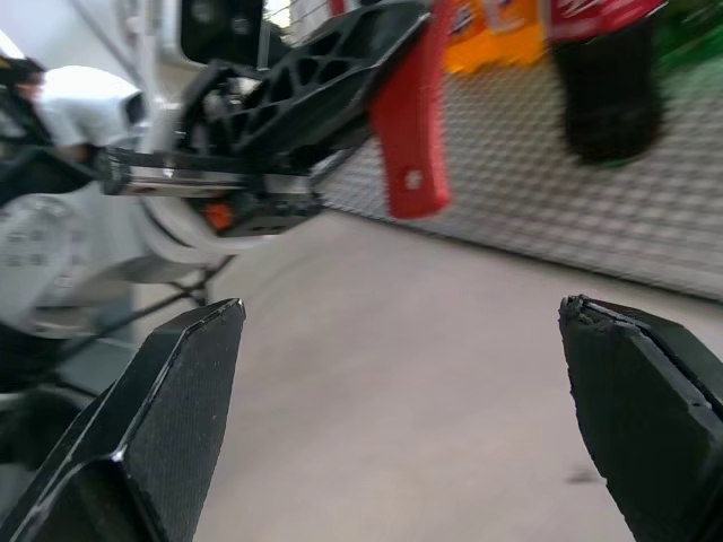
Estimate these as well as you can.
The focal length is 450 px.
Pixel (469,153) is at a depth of 12.8 inches.
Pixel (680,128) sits 9.6 inches from the camera.
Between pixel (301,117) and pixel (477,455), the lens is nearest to pixel (301,117).
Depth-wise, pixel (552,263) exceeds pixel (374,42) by 4.3 inches.
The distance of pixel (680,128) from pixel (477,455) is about 8.4 inches.
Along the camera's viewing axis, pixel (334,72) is 4.8 inches out.
